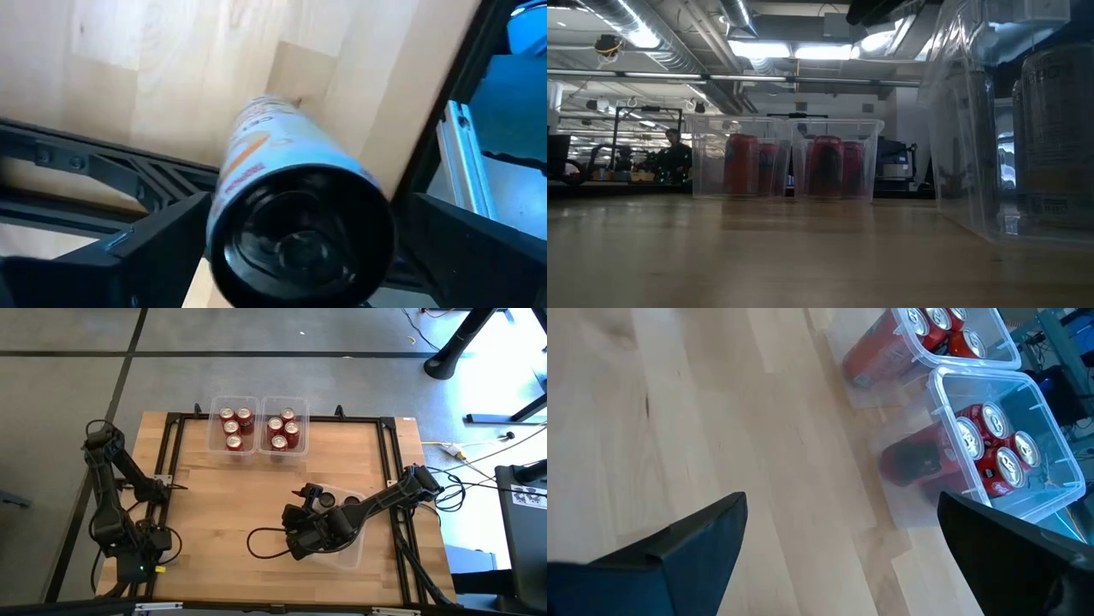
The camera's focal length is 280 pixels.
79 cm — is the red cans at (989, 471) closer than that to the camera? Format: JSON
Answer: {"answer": true}
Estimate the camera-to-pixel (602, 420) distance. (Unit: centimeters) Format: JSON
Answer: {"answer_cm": 26.3}
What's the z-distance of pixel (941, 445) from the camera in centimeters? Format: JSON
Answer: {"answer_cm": 30.5}
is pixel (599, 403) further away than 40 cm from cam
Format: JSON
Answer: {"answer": false}
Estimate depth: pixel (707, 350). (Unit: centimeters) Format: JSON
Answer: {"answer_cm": 34.1}
